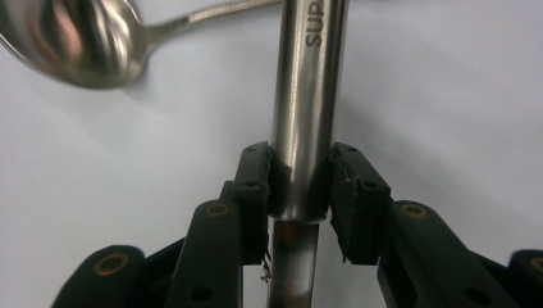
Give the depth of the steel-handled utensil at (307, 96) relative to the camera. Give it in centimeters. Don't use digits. nine centimetres
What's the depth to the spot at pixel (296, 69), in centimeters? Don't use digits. nine centimetres
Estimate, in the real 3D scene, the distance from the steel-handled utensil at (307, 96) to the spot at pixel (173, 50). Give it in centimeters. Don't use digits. eleven centimetres
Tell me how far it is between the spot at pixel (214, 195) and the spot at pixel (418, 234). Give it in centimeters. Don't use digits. eleven centimetres
